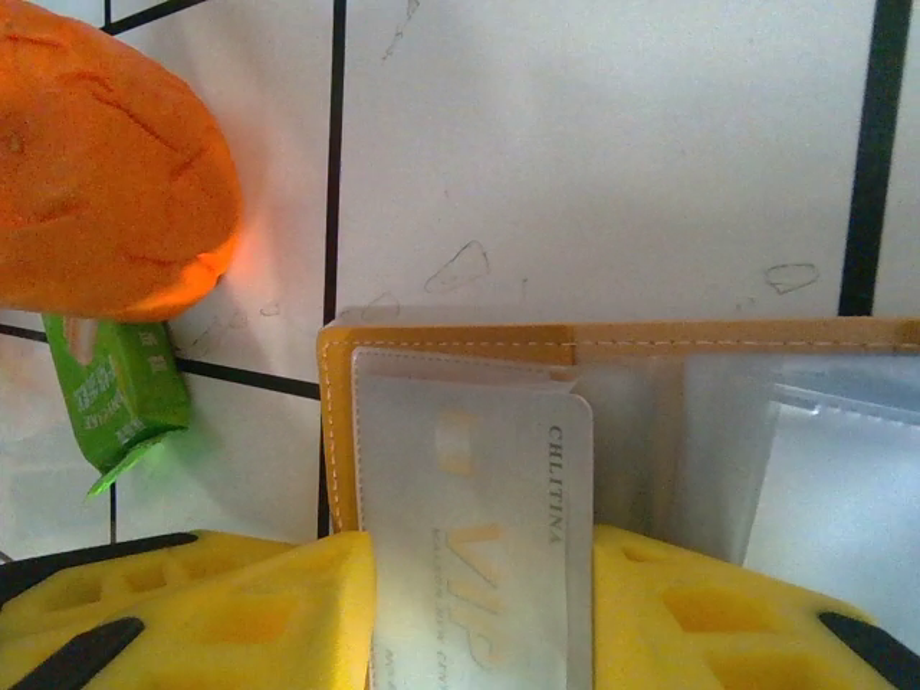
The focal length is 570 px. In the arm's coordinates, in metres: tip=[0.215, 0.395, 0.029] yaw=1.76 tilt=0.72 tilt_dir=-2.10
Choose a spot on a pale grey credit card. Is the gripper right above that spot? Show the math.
Pale grey credit card: at (475, 518)
Spot straight below the gripper: (479, 556)
Offset right in the picture ~ -0.001 m
Offset up in the picture ~ 0.006 m
Picture right, in the arm's axes = (cos(yaw), sin(yaw)) = (cos(1.76), sin(1.76)) = (-0.188, 0.982)
Picture up, in the arm's axes = (-sin(yaw), cos(yaw)) = (-0.982, -0.188)
Move = offset right * picture right + offset up * picture up = -0.001 * (-0.188, 0.982) + 0.006 * (-0.982, -0.188) = (-0.006, -0.002) m
New position = tip + move = (0.215, 0.395) + (-0.006, -0.002) = (0.209, 0.393) m
Distance to move = sqrt((-0.006)**2 + (-0.002)**2) = 0.006 m
Lined up (within 0.02 m)? 0.006 < 0.02, so yes
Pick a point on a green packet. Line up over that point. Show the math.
Green packet: at (115, 396)
Spot straight below the gripper: (479, 556)
Offset right in the picture ~ -0.115 m
Offset up in the picture ~ 0.024 m
Picture right, in the arm's axes = (cos(yaw), sin(yaw)) = (cos(1.76), sin(1.76)) = (-0.188, 0.982)
Picture up, in the arm's axes = (-sin(yaw), cos(yaw)) = (-0.982, -0.188)
Move = offset right * picture right + offset up * picture up = -0.115 * (-0.188, 0.982) + 0.024 * (-0.982, -0.188) = (-0.002, -0.117) m
New position = tip + move = (0.215, 0.395) + (-0.002, -0.117) = (0.213, 0.278) m
Distance to move = sqrt((-0.002)**2 + (-0.117)**2) = 0.117 m
Lined up before moving (within 0.02 m)? 0.117 >= 0.02, so no
